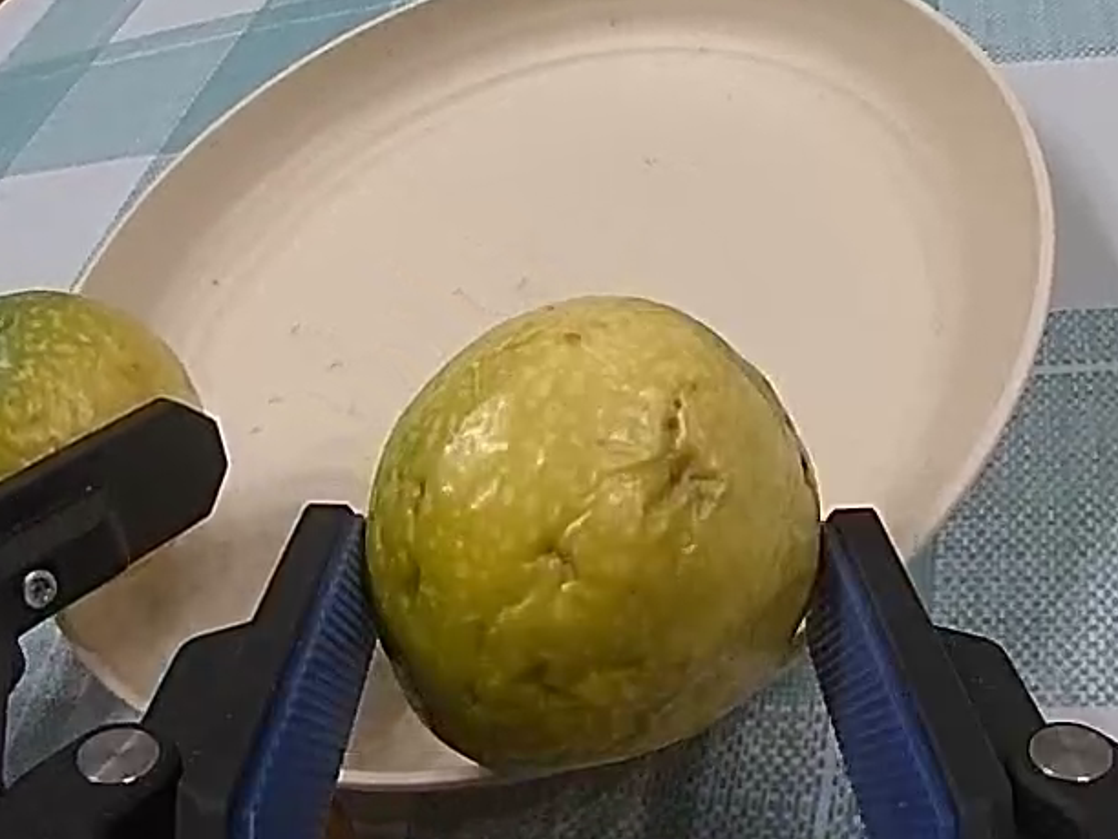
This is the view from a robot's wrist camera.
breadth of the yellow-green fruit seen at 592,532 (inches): 1.8
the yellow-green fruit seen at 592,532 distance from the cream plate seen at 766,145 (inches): 5.9
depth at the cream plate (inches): 9.4
